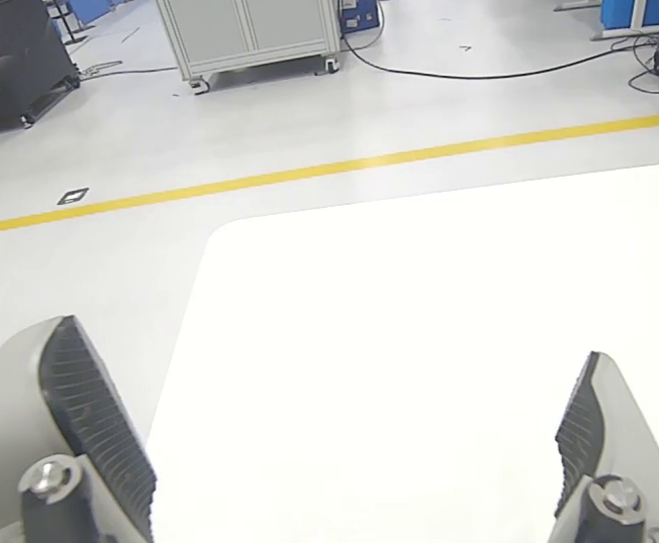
The picture puts the spot at pixel (387, 83) at a depth of 2.50m.
A straight line from the table at (433, 285) to the spot at pixel (99, 25) would be 5.63m long.
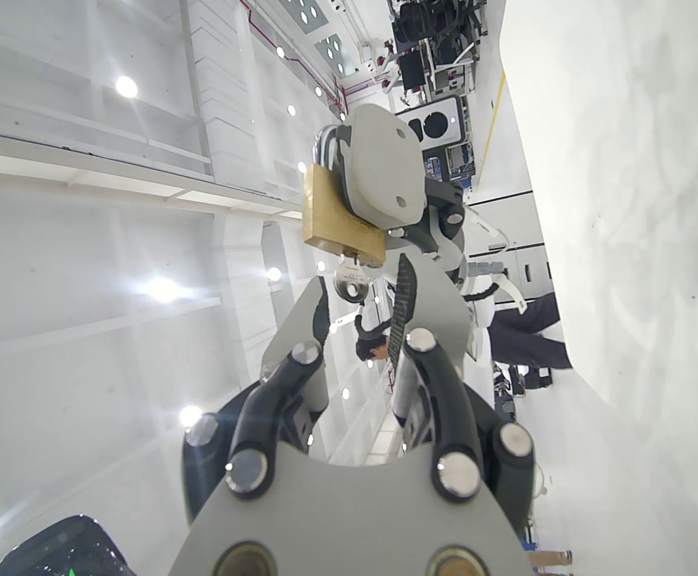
The picture puts the silver key at (352, 281) at a depth of 0.13m.
A straight line from the silver key at (352, 281) to the padlock at (332, 215) would be 0.03m long.
